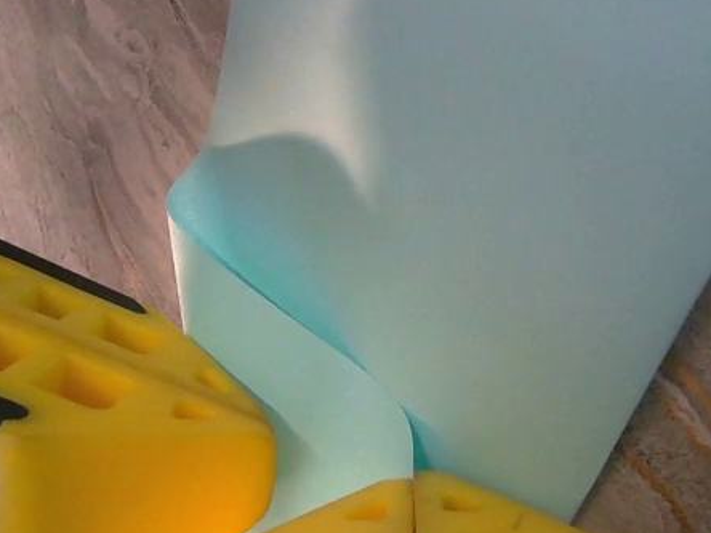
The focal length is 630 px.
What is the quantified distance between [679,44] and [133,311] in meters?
0.094

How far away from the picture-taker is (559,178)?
0.078m

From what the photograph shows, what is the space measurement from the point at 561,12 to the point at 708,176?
1.12 inches

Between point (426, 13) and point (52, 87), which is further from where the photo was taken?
point (52, 87)

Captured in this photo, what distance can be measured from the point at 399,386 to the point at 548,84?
5.0cm

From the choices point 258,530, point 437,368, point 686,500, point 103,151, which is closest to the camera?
point 686,500

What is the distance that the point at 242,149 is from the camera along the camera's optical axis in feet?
0.403

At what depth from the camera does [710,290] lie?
2.65 inches

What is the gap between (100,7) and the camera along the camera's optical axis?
16.1 centimetres

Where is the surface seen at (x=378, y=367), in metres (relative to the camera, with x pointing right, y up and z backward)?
(0.004, -0.016, -0.100)

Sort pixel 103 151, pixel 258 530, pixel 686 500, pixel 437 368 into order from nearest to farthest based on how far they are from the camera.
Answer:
pixel 686 500 → pixel 437 368 → pixel 258 530 → pixel 103 151

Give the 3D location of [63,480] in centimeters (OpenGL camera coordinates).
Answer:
(-3.3, -2.5, -7.4)

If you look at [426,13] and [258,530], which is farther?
[258,530]

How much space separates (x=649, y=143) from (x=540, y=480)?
4.6cm

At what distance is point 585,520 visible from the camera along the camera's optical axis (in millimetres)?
78

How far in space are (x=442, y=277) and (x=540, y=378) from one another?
0.020m

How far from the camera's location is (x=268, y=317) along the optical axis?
0.117m

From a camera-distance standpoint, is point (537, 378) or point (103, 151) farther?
point (103, 151)

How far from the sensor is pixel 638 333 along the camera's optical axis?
0.237ft

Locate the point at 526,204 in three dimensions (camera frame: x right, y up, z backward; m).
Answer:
(0.023, 0.008, -0.082)

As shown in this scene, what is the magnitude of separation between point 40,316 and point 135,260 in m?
0.058

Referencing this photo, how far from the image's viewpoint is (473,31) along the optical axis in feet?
0.286

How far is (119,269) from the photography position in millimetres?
158
